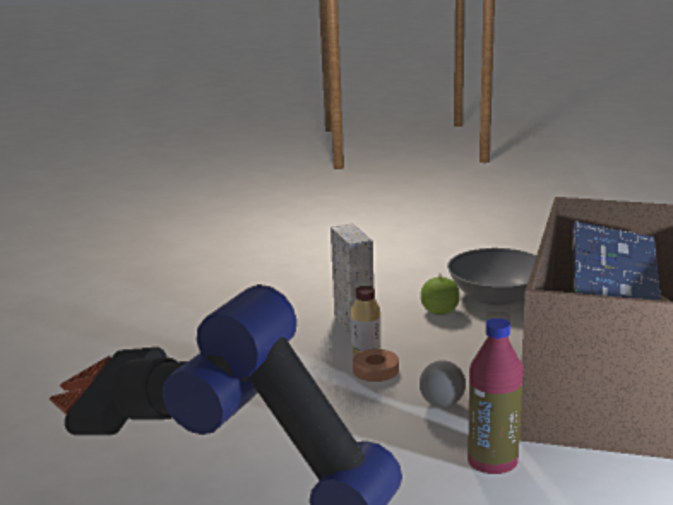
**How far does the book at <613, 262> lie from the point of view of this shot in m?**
1.33

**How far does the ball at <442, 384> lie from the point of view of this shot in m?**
1.28

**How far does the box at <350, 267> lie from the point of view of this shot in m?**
1.49

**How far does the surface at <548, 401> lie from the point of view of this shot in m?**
1.19

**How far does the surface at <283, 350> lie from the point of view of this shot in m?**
0.95

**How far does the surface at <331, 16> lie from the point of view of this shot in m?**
2.29

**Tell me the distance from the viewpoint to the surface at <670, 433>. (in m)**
1.16

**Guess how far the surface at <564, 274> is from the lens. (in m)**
1.52

